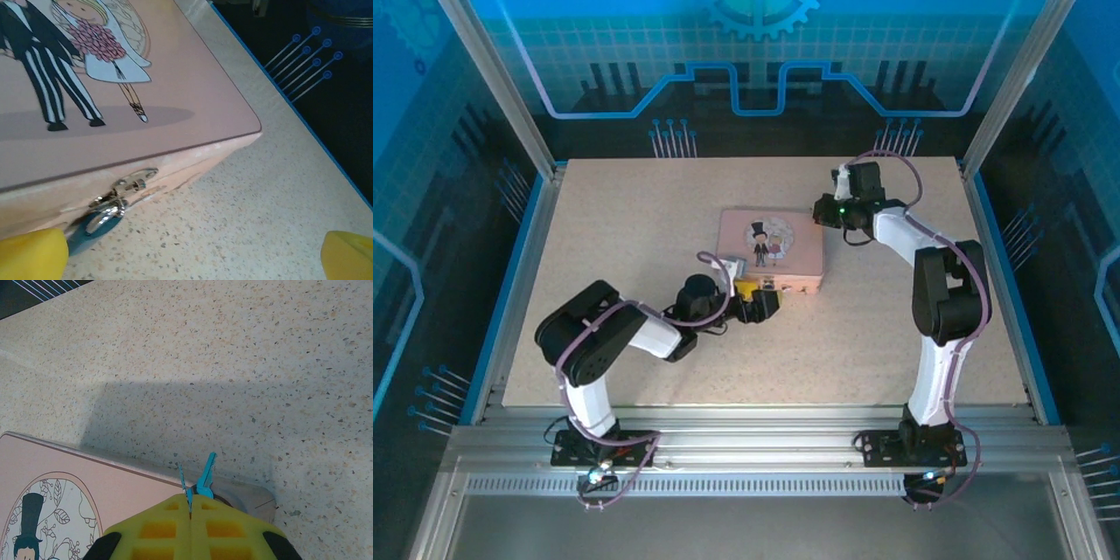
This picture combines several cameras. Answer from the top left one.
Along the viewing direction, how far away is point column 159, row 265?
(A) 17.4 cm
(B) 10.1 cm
(A)

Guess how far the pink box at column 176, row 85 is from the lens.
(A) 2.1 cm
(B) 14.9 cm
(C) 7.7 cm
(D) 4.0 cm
(B)

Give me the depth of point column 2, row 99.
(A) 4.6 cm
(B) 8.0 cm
(B)

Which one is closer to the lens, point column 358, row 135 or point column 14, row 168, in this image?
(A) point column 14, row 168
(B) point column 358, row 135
(A)

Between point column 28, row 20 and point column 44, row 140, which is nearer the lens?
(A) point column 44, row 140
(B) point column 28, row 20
(A)

